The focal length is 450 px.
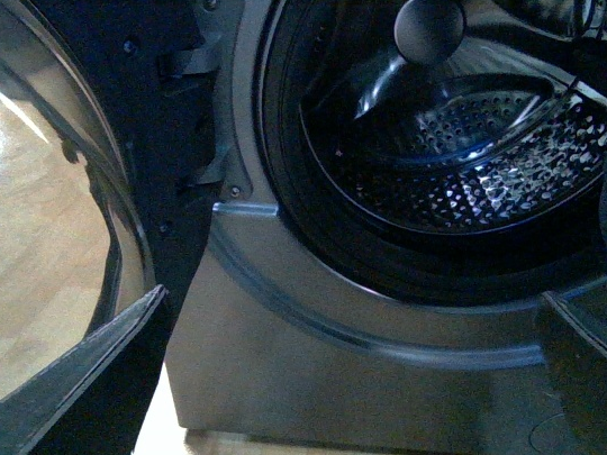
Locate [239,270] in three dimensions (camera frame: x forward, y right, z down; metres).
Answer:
(0.430, -0.060, 0.041)

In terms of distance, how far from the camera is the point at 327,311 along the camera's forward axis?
1.498ft

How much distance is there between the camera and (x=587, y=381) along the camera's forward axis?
0.082 metres

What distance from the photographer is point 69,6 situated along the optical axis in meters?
0.203

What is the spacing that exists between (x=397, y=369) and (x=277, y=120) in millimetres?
301

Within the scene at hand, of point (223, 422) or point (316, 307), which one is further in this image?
point (223, 422)

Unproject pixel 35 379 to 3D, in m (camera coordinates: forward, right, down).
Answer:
(0.071, -0.042, 0.024)

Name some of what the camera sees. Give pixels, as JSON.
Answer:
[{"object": "perforated steel drum", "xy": [465, 147]}, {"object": "door", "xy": [27, 227]}]

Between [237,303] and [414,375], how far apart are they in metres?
0.210

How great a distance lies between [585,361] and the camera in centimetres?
8.2

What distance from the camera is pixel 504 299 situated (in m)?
0.449

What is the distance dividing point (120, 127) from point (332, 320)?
29.2cm

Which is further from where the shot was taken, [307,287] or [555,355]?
[307,287]

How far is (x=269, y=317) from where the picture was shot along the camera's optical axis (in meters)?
0.463

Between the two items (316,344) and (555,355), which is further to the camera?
(316,344)

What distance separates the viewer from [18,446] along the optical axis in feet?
0.194

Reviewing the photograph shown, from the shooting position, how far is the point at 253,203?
39.7cm

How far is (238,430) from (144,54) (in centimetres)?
50.2
